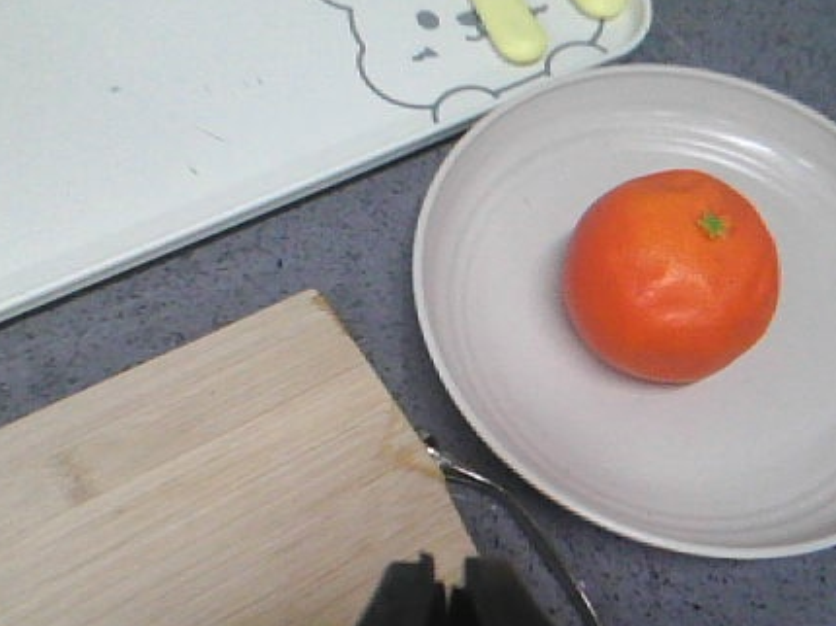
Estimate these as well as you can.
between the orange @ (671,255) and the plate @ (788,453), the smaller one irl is the orange.
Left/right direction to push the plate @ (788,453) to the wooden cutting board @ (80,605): left.
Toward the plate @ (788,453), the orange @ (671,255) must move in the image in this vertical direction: down.
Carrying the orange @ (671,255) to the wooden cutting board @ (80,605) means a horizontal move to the left in the frame.
